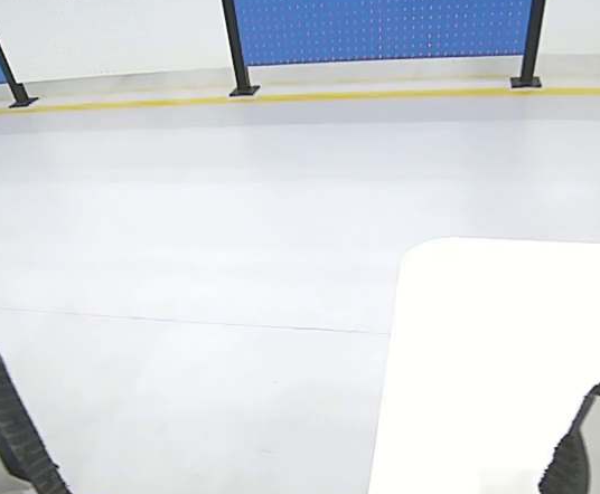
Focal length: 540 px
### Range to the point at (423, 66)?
About 290 cm

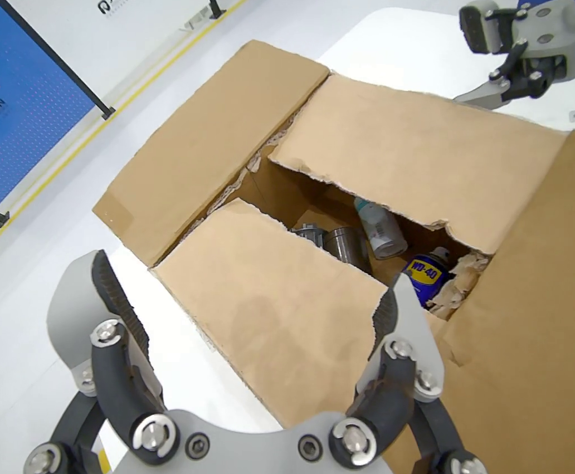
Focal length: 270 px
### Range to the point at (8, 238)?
About 190 cm

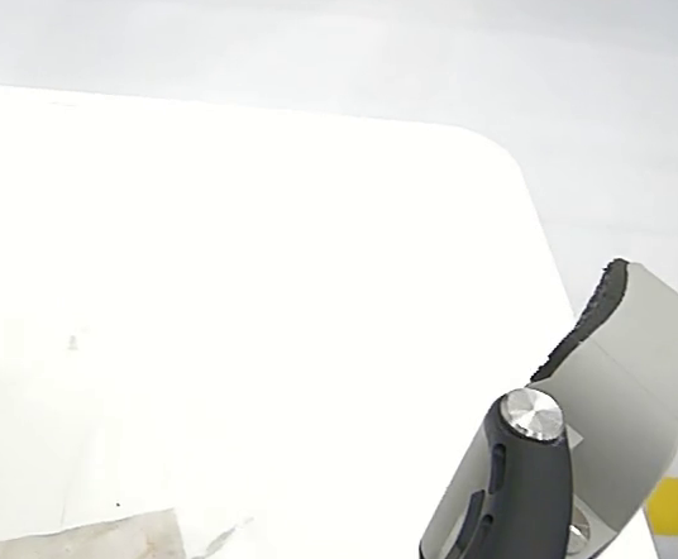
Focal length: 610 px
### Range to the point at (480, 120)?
About 165 cm

